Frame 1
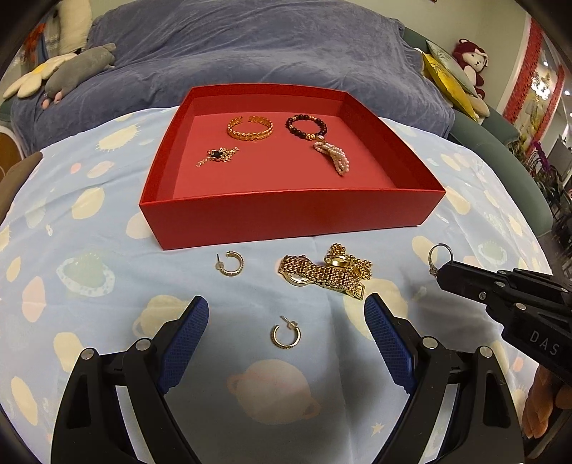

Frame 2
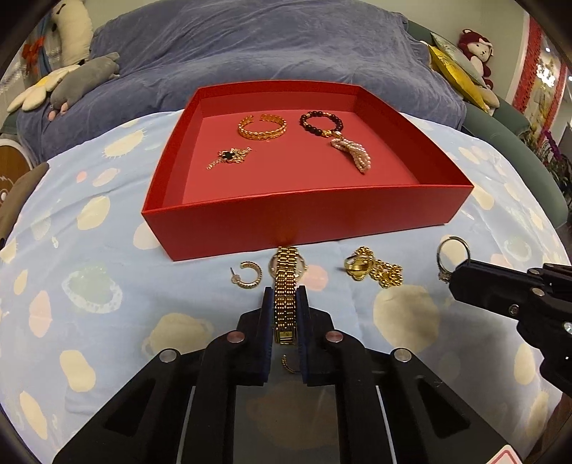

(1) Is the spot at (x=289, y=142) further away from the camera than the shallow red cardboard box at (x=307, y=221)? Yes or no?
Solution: Yes.
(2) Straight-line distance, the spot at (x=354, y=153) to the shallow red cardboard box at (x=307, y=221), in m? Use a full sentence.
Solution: The 3D distance between the spot at (x=354, y=153) and the shallow red cardboard box at (x=307, y=221) comes to 0.124 m.
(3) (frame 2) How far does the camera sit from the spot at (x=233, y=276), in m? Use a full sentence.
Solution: The spot at (x=233, y=276) has a depth from the camera of 0.133 m.
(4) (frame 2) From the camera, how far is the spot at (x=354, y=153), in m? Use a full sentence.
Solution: The spot at (x=354, y=153) lies at roughly 0.209 m from the camera.
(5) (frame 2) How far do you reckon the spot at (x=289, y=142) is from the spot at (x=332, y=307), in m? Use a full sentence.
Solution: In the real scene, the spot at (x=289, y=142) and the spot at (x=332, y=307) are separated by 0.182 m, point to point.
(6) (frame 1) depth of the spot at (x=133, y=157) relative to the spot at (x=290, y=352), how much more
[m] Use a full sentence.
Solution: The spot at (x=133, y=157) is more remote from the camera than the spot at (x=290, y=352) by 0.084 m.
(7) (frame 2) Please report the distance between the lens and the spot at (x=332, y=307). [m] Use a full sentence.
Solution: The spot at (x=332, y=307) appears at a camera distance of 0.126 m.
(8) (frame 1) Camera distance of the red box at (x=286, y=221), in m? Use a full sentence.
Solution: The range from the camera to the red box at (x=286, y=221) is 0.151 m.
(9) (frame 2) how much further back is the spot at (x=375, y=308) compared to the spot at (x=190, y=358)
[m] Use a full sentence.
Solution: The difference in camera distance, the spot at (x=375, y=308) minus the spot at (x=190, y=358), is 0.057 m.
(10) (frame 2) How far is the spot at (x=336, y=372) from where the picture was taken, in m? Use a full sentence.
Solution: The spot at (x=336, y=372) is at a depth of 0.064 m.
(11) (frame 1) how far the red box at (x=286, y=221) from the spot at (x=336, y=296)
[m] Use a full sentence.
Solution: From the red box at (x=286, y=221) to the spot at (x=336, y=296) it is 0.062 m.
